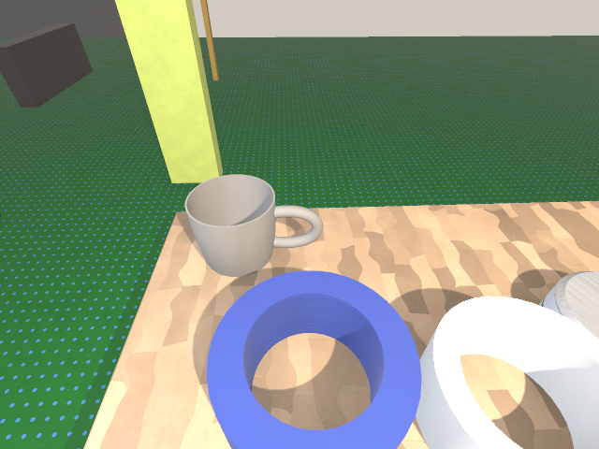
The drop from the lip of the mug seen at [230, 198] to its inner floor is 5.9 cm.
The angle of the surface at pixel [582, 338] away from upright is 90 deg.
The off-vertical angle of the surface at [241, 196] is 3 deg.
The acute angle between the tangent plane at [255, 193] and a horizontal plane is 88 deg.
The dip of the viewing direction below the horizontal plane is 41 deg.
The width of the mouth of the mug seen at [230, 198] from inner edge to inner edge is 6.8 cm.
